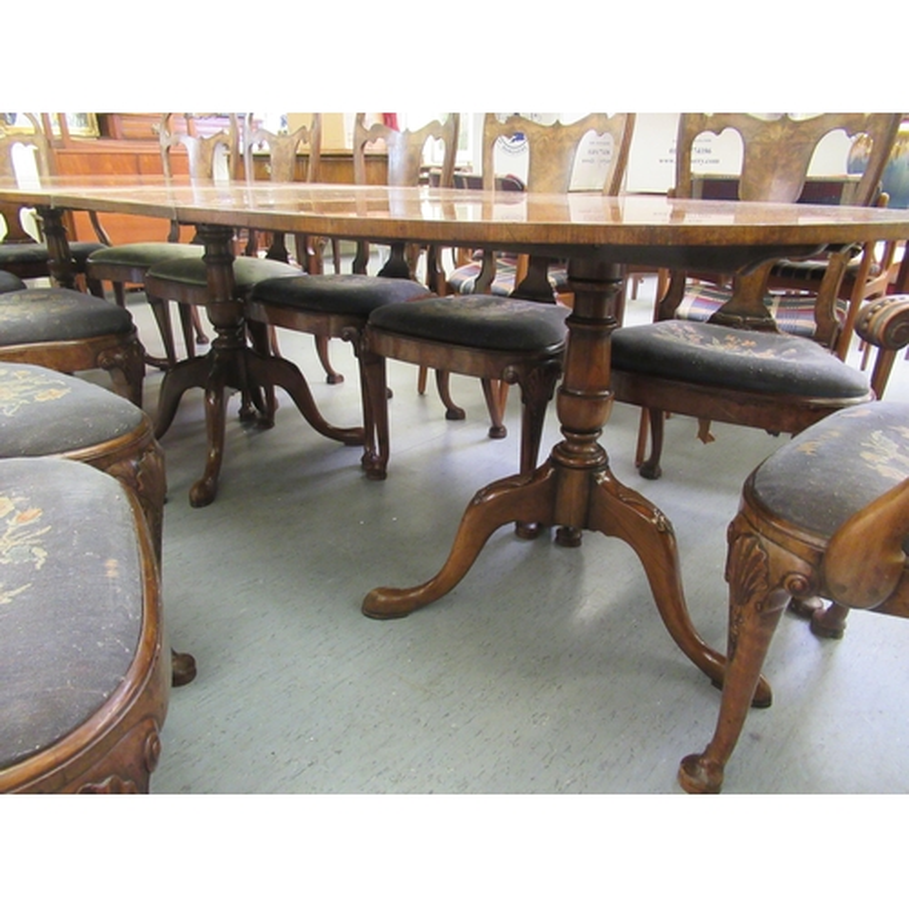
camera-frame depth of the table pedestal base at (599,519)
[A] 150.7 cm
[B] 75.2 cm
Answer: [A] 150.7 cm
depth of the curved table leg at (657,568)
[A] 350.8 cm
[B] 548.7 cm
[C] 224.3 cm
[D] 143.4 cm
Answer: [D] 143.4 cm
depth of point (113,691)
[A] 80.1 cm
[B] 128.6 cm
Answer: [A] 80.1 cm
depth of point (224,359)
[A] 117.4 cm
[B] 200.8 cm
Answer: [B] 200.8 cm
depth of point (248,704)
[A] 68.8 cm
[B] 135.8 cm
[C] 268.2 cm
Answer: [B] 135.8 cm
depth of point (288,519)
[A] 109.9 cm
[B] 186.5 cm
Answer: [B] 186.5 cm
